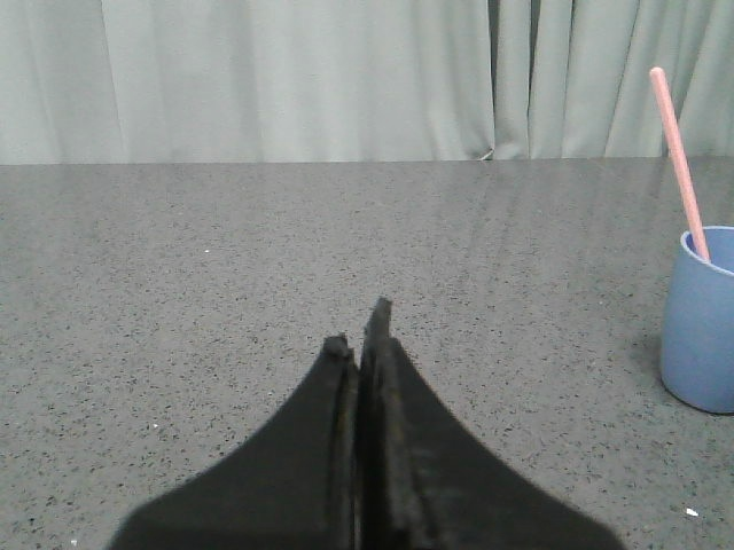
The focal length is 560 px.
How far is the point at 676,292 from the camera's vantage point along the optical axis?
1.189 ft

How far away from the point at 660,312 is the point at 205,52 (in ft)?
1.970

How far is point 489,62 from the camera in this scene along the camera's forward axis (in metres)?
0.768

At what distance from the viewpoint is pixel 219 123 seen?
0.772 meters

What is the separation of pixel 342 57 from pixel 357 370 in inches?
27.47

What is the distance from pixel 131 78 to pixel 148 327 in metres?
0.424

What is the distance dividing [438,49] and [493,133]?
0.480ft

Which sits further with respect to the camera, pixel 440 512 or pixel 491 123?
pixel 491 123

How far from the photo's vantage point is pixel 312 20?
2.412 feet

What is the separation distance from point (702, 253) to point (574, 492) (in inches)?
6.70

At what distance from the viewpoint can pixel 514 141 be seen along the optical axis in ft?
2.753

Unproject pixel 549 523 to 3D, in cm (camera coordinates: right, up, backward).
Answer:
(1.9, -2.9, -6.1)

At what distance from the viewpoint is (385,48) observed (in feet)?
2.473

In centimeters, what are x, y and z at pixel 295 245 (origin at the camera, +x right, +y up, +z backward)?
(-7.4, 0.4, -57.1)

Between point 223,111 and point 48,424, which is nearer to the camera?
point 48,424

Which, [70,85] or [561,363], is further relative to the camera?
[70,85]

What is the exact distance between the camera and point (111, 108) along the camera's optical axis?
29.37 inches

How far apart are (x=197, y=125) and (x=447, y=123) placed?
35.1 cm

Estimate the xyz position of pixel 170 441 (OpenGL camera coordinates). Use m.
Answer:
(-0.117, -0.114, -0.337)

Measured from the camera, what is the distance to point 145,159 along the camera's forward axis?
78.4 centimetres

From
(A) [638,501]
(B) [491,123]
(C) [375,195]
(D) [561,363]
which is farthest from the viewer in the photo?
(B) [491,123]

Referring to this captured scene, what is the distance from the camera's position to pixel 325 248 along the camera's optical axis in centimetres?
57.0

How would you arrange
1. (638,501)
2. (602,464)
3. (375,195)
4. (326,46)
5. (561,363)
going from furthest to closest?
(326,46) → (375,195) → (561,363) → (602,464) → (638,501)
